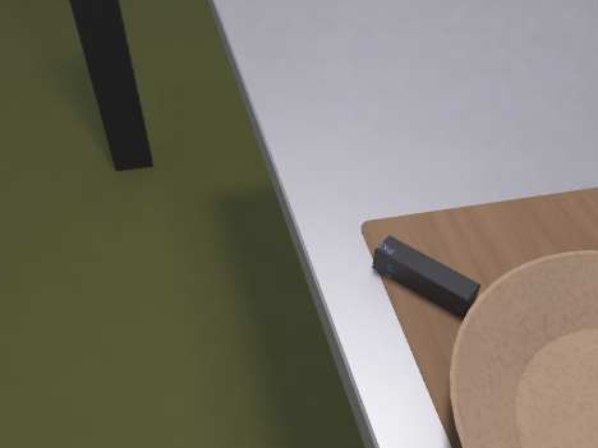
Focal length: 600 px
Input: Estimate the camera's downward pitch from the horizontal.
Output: about 43°
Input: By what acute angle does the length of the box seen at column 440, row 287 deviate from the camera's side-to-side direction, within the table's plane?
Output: about 39°
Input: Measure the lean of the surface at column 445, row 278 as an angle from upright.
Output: about 89°
